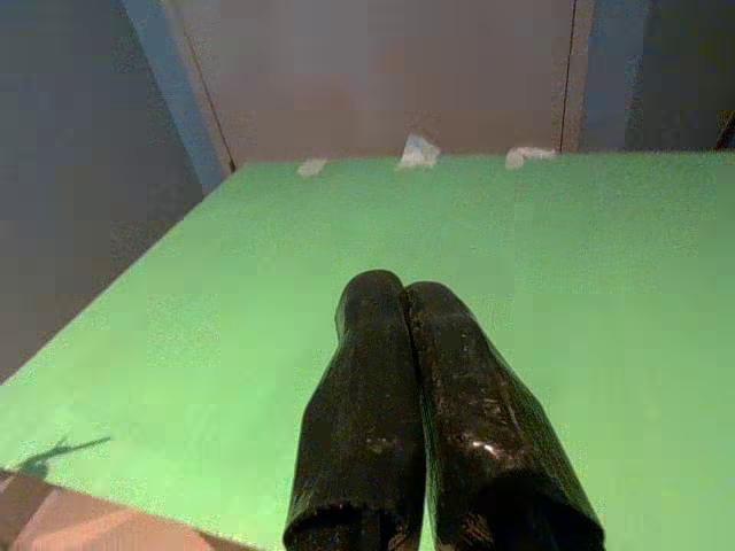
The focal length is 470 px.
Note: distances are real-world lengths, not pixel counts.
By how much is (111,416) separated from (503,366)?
0.33 metres

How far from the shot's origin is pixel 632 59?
947mm

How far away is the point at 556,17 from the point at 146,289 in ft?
3.06

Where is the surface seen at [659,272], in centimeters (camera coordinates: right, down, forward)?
(21.9, -0.2, 34.6)

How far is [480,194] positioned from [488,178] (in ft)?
0.12

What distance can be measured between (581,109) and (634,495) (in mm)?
994

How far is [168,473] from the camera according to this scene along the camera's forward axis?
27.4 cm

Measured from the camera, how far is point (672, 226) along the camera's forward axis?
389 millimetres

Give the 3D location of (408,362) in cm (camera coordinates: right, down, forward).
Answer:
(0.6, 1.3, 6.8)

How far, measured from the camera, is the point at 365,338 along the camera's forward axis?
0.230ft

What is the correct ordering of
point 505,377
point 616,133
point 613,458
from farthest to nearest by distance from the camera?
point 616,133
point 613,458
point 505,377

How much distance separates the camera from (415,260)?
0.40 m

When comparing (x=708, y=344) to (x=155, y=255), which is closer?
(x=708, y=344)

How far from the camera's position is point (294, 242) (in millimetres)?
452

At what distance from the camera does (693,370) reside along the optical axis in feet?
0.91

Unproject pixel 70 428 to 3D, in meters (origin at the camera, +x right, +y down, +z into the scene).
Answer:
(-0.203, 0.105, 0.312)

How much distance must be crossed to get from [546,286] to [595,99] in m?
0.85

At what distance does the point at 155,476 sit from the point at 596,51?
1.08 metres

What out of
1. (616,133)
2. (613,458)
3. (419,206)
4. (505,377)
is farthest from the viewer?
(616,133)

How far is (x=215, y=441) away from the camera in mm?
286

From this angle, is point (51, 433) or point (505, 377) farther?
point (51, 433)

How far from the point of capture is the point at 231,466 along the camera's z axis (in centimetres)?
27.0

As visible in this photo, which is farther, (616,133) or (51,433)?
(616,133)
